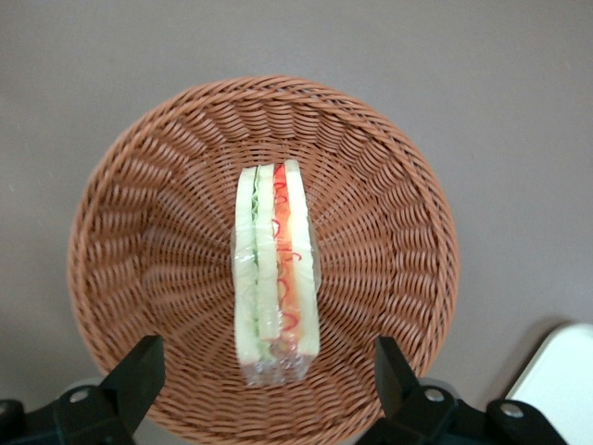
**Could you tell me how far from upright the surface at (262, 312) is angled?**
about 65°

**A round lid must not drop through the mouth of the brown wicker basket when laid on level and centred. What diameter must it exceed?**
about 26.7 cm

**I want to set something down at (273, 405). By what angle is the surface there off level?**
about 55°

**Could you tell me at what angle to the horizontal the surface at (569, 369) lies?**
about 2°

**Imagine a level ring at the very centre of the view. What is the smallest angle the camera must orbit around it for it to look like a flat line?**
about 84°

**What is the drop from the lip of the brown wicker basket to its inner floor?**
about 4.6 cm

